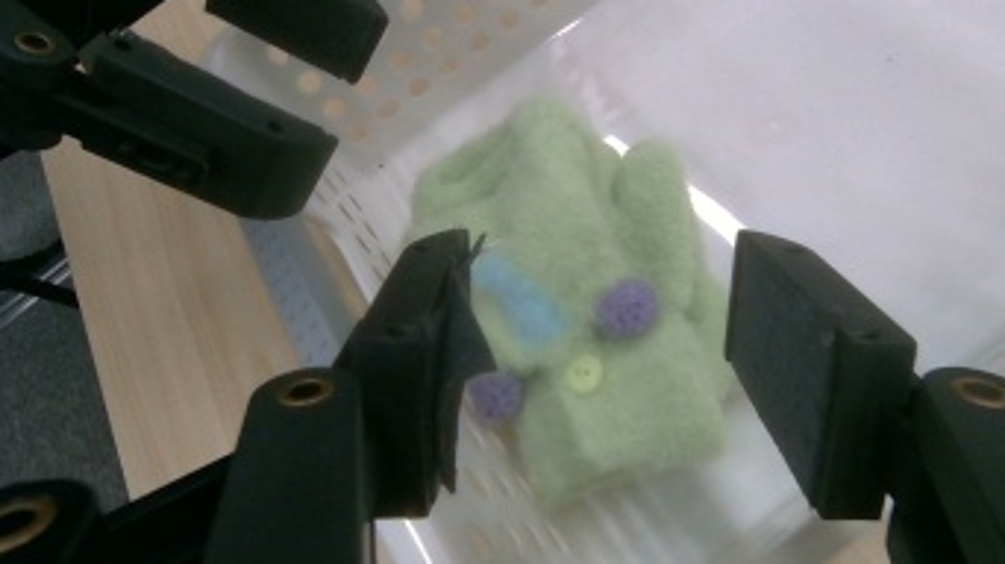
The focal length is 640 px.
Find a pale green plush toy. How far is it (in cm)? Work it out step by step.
Location: (598, 295)
Endpoints: (512, 116), (648, 470)
Size in the image = sqrt((648 - 512)**2 + (470 - 116)**2) = 379 px
Actual size ~ 10.5 cm
Depth = focal length * actual size / size in the image = 640 * 10.5 / 379 = 17.7 cm
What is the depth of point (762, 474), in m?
0.181
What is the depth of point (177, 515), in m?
0.062
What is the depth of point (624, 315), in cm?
16.6
